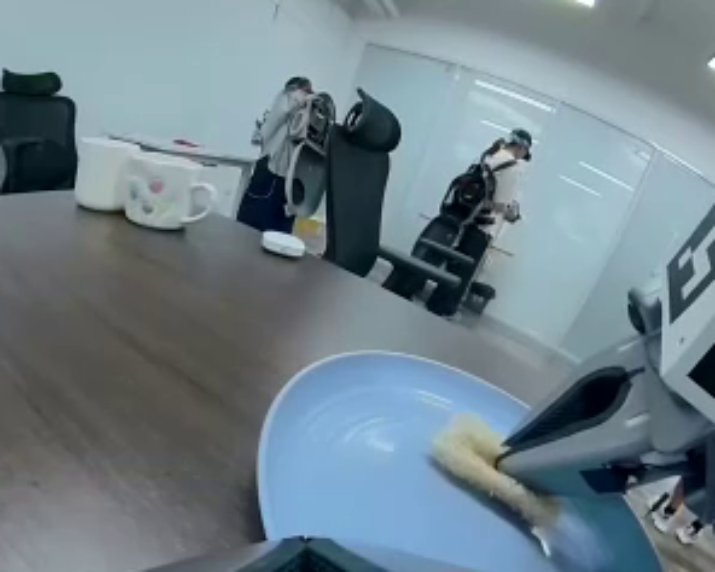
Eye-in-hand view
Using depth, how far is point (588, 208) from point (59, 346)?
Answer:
It comes to 508 cm.
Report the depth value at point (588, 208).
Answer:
Maybe 420 cm.
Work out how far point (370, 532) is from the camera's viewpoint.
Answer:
It's roughly 15 cm from the lens.
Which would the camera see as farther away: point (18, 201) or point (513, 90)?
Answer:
Point (513, 90) sits farther back.
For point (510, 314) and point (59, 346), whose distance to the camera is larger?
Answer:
The farther one is point (510, 314).
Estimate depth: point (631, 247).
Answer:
It's about 405 cm away.
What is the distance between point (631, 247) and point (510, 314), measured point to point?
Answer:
Just about 169 cm.
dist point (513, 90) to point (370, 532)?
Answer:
About 531 cm.
